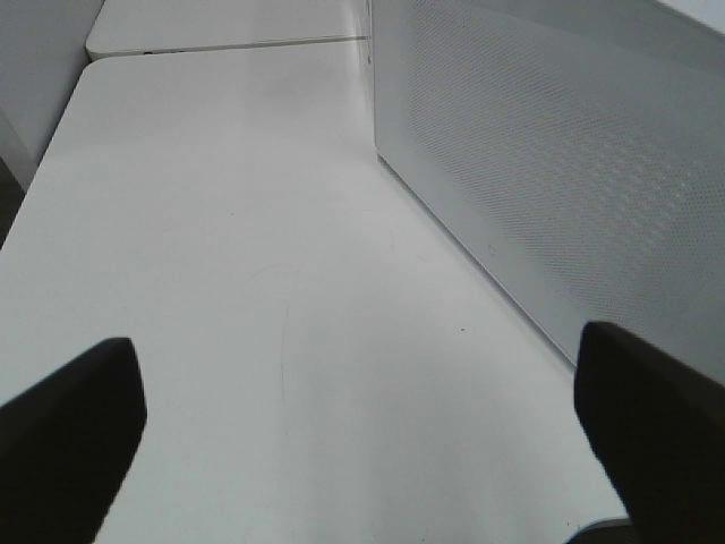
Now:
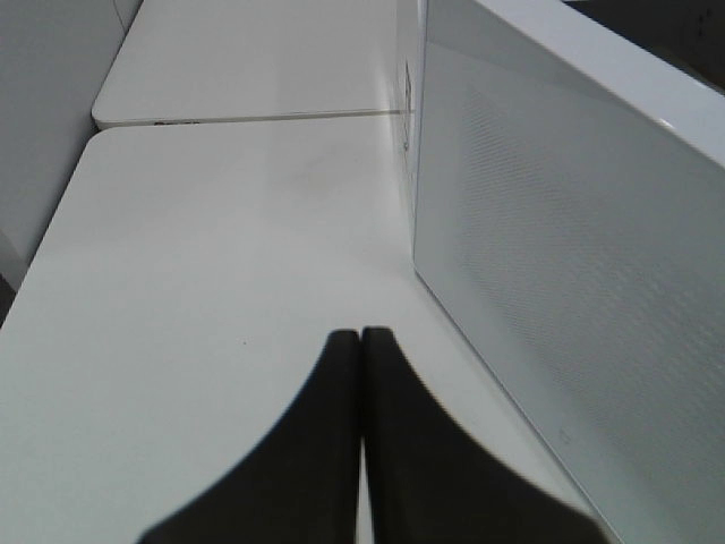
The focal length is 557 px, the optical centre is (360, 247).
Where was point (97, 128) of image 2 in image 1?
[91, 59]
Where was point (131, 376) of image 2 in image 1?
[136, 243]
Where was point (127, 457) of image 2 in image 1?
[137, 298]
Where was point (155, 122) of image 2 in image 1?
[144, 52]
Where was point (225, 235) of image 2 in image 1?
[212, 137]
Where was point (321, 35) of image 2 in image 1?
out of view
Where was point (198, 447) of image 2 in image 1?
[197, 288]
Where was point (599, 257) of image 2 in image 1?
[503, 75]
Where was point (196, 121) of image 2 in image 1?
[181, 50]
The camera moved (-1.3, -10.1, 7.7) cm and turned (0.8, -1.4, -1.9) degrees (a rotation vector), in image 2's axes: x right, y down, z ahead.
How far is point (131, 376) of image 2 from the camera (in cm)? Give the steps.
In image 1: (136, 243)
Lens distortion: small
With the camera's turn undone = (136, 243) rotated by (-0.8, 1.4, 1.9) degrees = (152, 244)
Shift in y = 244 - 376 = -132 px
Pixels from centre = 244 - 247 = -3 px
Depth = (focal length * move down - pixels from centre * move ahead) / shift = (557 * (-10.1) - (-3) * 7.7) / (-132) = (-5625.7 - (-23.1)) / (-132) = -5602.6 / (-132) = 42.4 cm
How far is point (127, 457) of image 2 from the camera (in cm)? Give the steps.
In image 1: (137, 298)
Lens distortion: small
With the camera's turn undone = (137, 298) rotated by (-0.8, 1.4, 1.9) degrees = (151, 298)
Shift in y = 298 - 457 = -159 px
Pixels from centre = 298 - 247 = 51 px
Depth = (focal length * move down - pixels from centre * move ahead) / shift = (557 * (-10.1) - 51 * 7.7) / (-159) = (-5625.7 - 392.7) / (-159) = -6018.4 / (-159) = 37.9 cm
